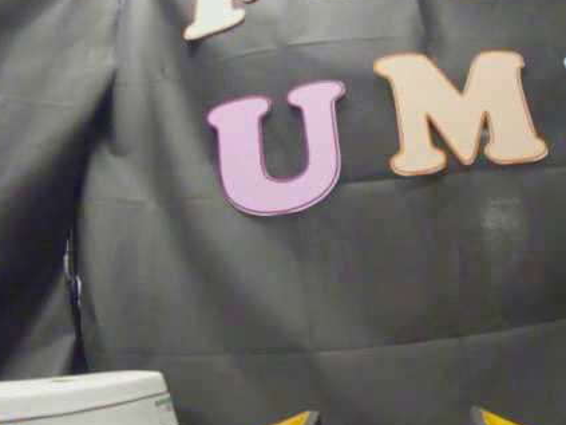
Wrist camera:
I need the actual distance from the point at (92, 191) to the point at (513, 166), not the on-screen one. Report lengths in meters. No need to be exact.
0.93
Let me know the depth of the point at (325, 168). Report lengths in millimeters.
874
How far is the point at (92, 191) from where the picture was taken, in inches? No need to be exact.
38
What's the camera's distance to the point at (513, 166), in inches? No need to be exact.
31
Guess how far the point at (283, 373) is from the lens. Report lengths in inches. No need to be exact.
32
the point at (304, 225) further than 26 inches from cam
Yes
